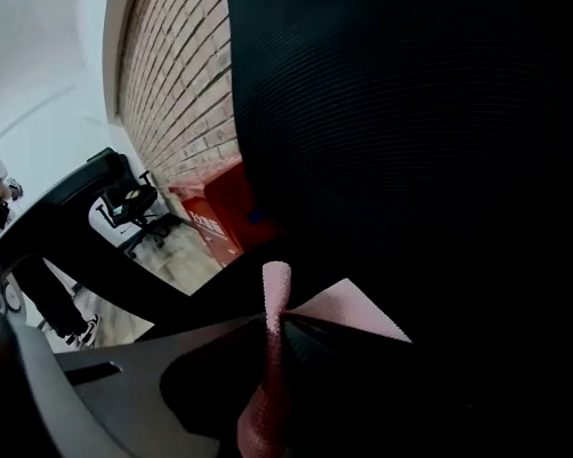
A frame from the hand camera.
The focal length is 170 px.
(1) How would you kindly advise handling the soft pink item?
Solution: Pinch it firmly so it doesn't slip
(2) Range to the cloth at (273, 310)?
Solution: approximately 99mm
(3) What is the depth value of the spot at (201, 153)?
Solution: approximately 661mm
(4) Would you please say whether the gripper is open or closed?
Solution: Closed
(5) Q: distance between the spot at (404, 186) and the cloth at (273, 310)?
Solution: approximately 128mm
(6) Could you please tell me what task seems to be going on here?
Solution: Probably wiping down a chair
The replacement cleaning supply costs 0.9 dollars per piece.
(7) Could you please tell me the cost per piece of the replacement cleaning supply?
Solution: 0.9 dollars
